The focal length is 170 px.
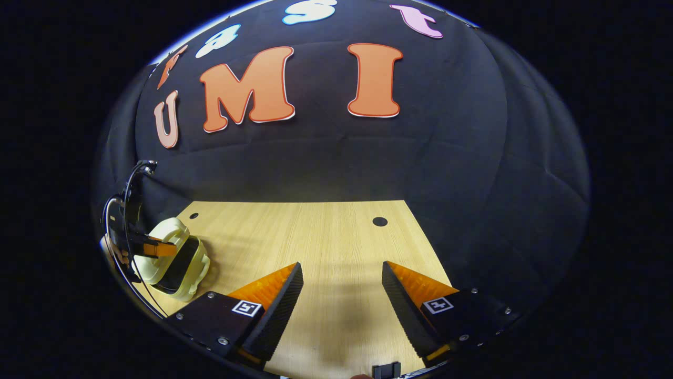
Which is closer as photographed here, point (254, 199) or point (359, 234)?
point (359, 234)

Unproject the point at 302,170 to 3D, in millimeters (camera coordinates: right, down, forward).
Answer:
(-119, -92, 561)

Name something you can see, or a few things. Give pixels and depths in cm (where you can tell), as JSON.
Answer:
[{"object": "cable", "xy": [123, 205]}, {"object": "light wooden table", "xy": [316, 237], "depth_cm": 52.6}]

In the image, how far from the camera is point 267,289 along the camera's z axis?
98 millimetres

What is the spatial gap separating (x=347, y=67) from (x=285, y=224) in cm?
60.6

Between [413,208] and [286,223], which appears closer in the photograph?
[286,223]

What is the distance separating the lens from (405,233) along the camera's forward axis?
1.698 feet

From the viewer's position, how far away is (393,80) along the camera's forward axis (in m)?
0.353

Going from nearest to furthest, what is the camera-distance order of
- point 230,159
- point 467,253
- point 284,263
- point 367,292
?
1. point 367,292
2. point 284,263
3. point 230,159
4. point 467,253

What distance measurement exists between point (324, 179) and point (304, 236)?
23.0 cm

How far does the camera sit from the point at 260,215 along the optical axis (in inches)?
24.36

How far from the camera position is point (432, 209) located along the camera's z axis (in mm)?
661

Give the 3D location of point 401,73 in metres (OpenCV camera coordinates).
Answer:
(0.181, -0.386, 0.336)

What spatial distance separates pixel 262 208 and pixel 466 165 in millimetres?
850

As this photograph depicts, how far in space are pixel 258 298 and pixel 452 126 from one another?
2.144 ft

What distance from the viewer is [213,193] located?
0.629m

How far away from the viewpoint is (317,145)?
1.640 ft

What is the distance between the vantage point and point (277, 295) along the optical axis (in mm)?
93
